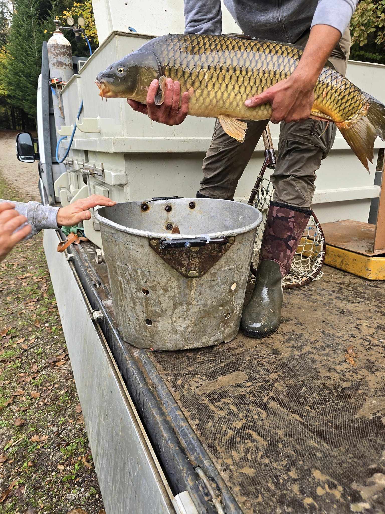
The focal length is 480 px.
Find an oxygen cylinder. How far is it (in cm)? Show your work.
Location: (59, 76)
Edge pixels: (58, 28), (61, 172)
Size in the image = √((61 - 58)² + (172 - 28)²) = 144 px
Real size ≈ 88.6 cm
Depth = focal length · real size / size in the image = 480 · 88.6 / 144 = 295.3 cm
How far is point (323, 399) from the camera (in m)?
1.060
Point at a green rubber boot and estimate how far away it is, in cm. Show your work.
Location: (273, 268)
Edge pixels: (255, 336), (290, 205)
Size in the image = √((290 - 255)² + (336 - 205)²) = 136 px
Real size ≈ 40.5 cm
Depth = focal length · real size / size in the image = 480 · 40.5 / 136 = 142.9 cm
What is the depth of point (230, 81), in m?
1.181
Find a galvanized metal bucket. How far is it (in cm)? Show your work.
Location: (178, 269)
Edge pixels: (158, 349), (195, 198)
Size in the image = √((195 - 158)² + (349 - 198)²) = 155 px
Real size ≈ 38.8 cm
Depth = focal length · real size / size in the image = 480 · 38.8 / 155 = 120.2 cm
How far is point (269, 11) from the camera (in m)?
1.384
